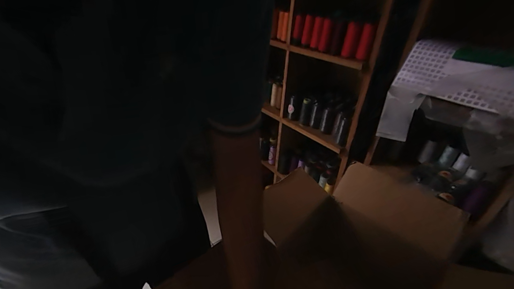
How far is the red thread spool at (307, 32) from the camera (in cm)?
88.4
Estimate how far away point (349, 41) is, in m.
0.766
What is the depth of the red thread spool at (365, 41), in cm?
74.3
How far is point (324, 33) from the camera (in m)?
0.821
